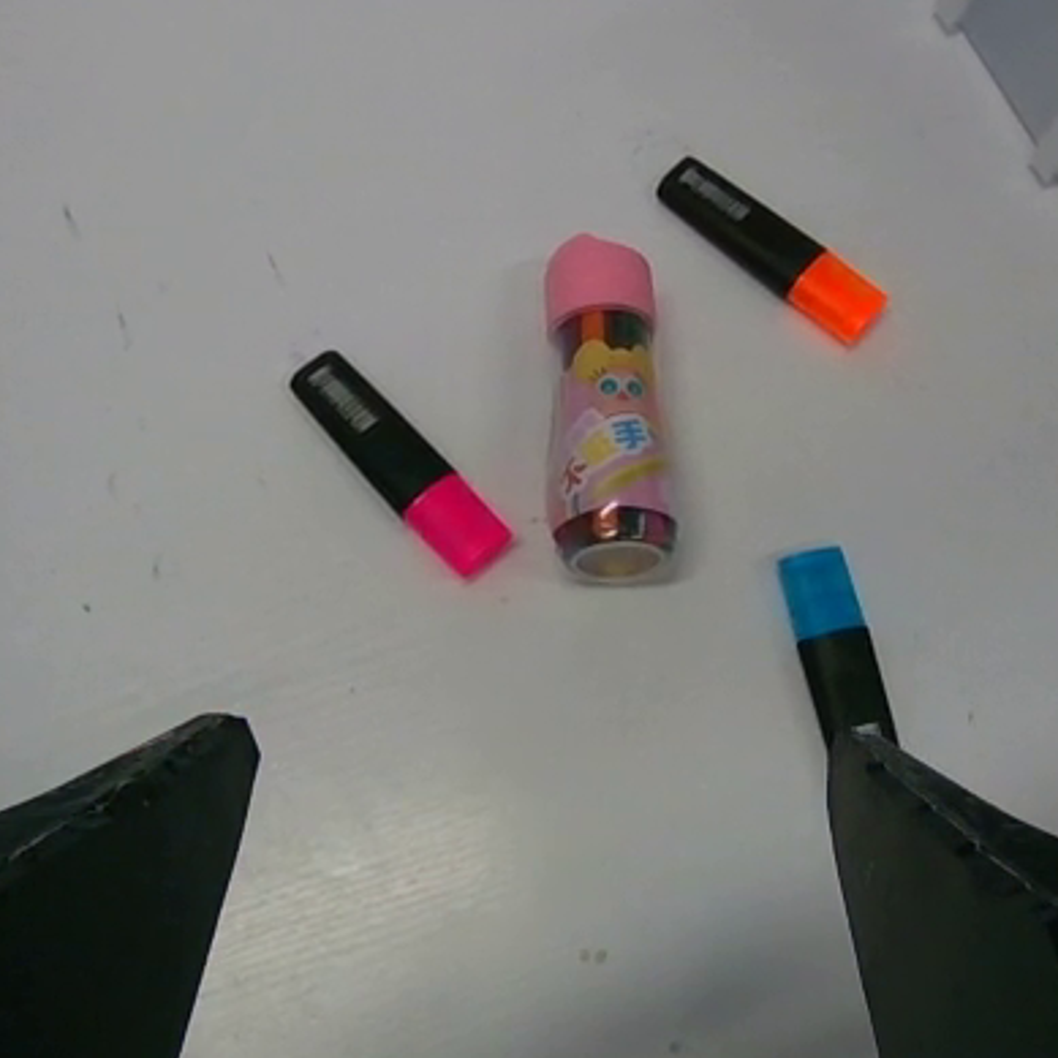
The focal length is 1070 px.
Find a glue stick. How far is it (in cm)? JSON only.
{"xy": [605, 414], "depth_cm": 37.5}
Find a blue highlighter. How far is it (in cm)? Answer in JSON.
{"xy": [830, 637], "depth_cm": 38.7}
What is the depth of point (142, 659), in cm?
38.4
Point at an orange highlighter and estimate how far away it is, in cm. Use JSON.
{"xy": [771, 246], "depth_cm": 43.2}
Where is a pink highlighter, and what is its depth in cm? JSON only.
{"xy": [401, 463], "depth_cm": 39.6}
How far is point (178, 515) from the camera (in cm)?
40.0
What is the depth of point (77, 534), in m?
0.40
